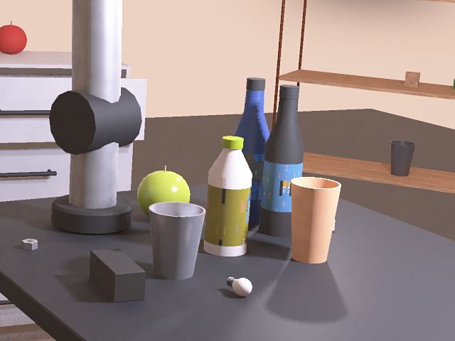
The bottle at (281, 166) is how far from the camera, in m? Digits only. 1.50
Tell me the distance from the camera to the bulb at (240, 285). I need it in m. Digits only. 1.23
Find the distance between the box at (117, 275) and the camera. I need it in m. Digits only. 1.19
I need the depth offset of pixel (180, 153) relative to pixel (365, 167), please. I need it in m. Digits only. 2.58
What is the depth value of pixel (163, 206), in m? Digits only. 1.32
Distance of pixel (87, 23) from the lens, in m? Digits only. 1.42
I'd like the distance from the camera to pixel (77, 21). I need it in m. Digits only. 1.43
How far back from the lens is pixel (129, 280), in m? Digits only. 1.19
